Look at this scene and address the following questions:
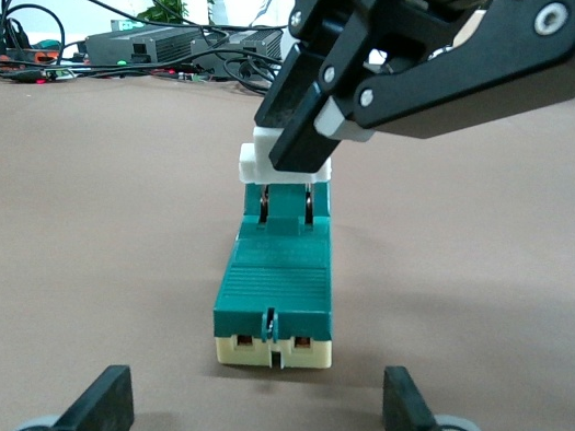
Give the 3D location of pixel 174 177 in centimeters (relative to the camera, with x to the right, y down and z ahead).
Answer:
(-8.7, -2.9, 32.9)

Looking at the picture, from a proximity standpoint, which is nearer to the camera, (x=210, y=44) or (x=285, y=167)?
(x=285, y=167)

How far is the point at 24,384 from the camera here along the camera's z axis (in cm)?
15.5

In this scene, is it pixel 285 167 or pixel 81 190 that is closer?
pixel 285 167

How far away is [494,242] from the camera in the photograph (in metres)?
0.246

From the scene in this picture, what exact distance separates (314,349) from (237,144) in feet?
0.904

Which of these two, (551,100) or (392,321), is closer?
(551,100)

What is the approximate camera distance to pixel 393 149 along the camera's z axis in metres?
0.390

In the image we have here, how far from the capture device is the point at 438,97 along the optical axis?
108 mm

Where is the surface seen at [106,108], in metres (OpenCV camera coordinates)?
(-0.215, -0.127, 0.512)

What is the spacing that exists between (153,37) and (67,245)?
578 mm

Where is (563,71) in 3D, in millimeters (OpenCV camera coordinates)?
(57, -30, 87)

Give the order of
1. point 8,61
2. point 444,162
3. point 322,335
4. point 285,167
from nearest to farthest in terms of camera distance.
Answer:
point 322,335 → point 285,167 → point 444,162 → point 8,61

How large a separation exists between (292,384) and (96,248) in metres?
0.144

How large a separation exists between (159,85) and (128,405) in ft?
1.855

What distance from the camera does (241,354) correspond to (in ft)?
0.525

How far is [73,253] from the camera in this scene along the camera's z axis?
0.767 ft

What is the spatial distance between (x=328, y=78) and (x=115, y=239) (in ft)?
0.540

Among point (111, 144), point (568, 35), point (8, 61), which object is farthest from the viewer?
point (8, 61)

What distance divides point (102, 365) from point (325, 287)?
9.2 cm

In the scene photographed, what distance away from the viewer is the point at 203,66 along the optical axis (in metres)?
0.678

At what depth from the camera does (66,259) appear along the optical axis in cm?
22.8

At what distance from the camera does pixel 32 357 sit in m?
0.167
